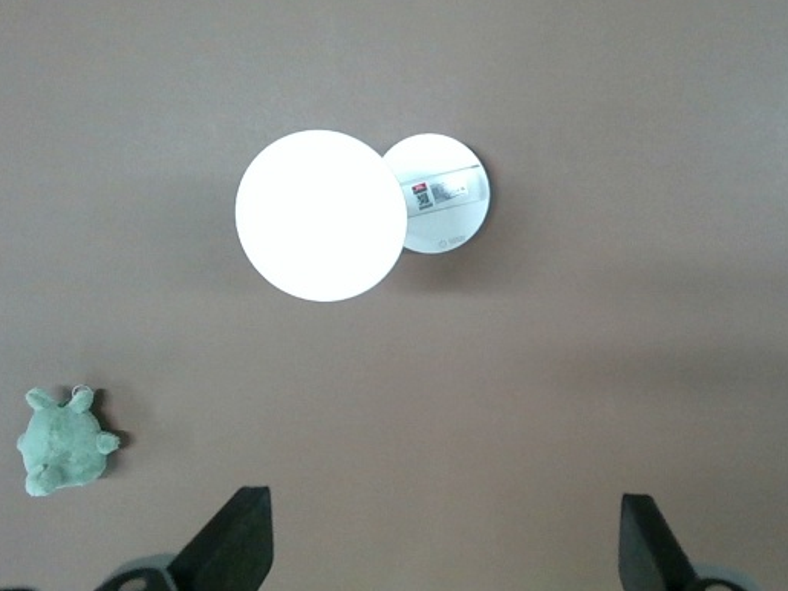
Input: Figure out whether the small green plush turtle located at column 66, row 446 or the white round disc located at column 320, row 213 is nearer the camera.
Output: the white round disc
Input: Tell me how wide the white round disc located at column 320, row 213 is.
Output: ~116 millimetres
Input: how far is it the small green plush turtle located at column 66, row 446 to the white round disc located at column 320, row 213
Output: ~487 millimetres
